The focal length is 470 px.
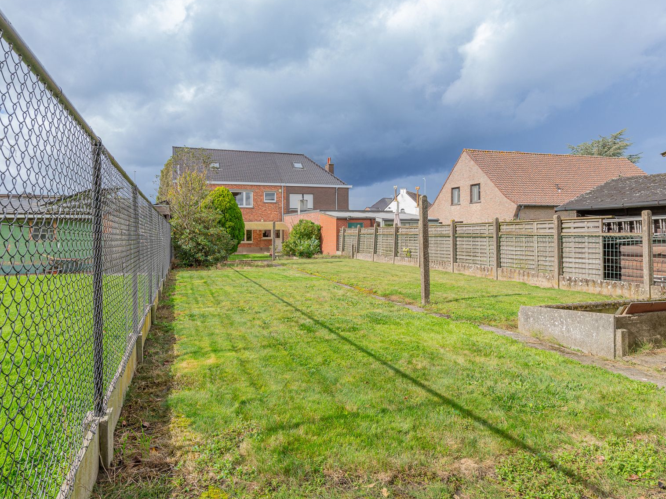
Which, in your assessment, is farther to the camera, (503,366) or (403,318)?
(403,318)

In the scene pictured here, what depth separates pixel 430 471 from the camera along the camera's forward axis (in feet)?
10.5

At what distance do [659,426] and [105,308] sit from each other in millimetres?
4644

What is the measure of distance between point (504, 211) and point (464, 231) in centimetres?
875

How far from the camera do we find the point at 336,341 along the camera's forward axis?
21.7ft

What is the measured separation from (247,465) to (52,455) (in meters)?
1.20

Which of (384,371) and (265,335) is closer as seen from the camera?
(384,371)

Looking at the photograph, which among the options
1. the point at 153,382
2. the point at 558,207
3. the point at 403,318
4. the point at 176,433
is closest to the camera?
the point at 176,433

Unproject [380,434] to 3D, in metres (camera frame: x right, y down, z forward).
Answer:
(0.36, 1.43, 3.68)

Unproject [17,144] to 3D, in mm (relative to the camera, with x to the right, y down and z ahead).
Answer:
(-1213, -404, 1728)

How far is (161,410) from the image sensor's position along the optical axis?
13.6 ft

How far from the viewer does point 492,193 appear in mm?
26378

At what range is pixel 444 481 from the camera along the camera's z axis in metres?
3.09

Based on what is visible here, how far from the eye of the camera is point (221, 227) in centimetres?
2105

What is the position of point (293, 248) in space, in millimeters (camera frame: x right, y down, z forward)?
(-2275, -60, 26441)

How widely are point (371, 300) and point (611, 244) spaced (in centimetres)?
651

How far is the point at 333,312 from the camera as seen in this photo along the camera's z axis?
8887 millimetres

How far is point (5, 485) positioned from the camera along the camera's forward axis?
231 cm

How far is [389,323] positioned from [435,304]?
2.43 metres

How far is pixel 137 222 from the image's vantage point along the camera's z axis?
5.87 m

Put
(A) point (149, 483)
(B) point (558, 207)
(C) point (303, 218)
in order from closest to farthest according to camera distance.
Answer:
(A) point (149, 483) → (B) point (558, 207) → (C) point (303, 218)

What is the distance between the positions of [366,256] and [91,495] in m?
23.0

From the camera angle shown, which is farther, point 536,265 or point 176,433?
point 536,265
